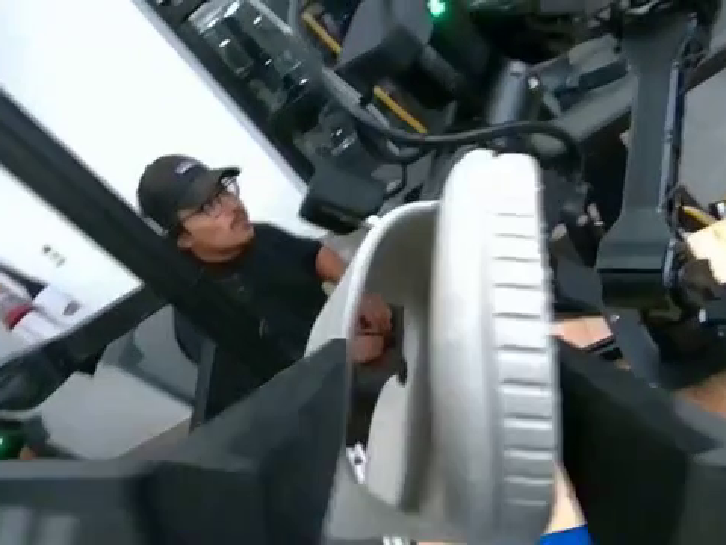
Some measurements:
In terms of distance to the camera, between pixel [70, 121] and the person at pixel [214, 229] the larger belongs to pixel [70, 121].
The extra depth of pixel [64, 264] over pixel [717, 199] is 0.9 metres.
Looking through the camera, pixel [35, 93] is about 2.6 metres away.
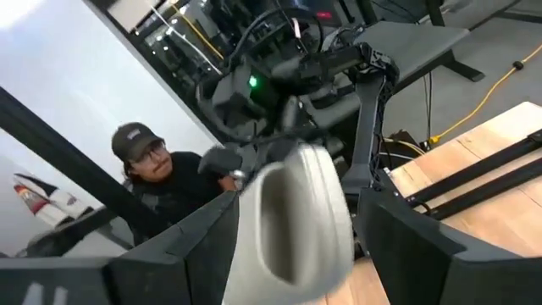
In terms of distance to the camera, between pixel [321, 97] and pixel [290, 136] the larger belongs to pixel [321, 97].
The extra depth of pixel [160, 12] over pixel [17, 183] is 1.0 metres.
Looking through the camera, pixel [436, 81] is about 2.2 metres away.
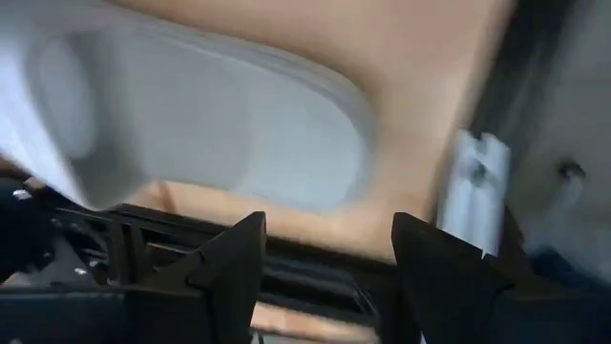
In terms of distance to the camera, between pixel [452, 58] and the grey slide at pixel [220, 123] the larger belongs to the grey slide at pixel [220, 123].
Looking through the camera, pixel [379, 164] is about 0.2 metres away.
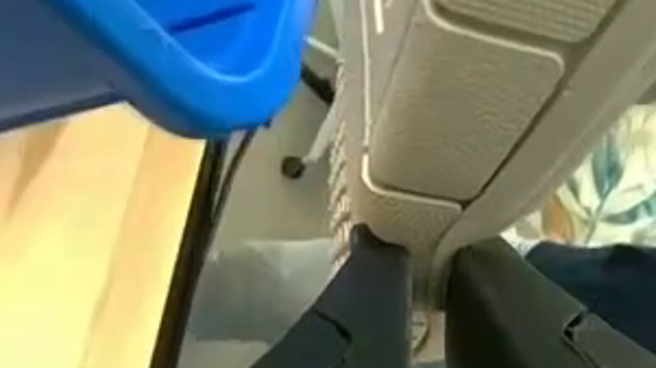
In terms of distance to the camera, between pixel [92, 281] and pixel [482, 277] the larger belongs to pixel [92, 281].
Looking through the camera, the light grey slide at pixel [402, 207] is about 0.1 metres away.
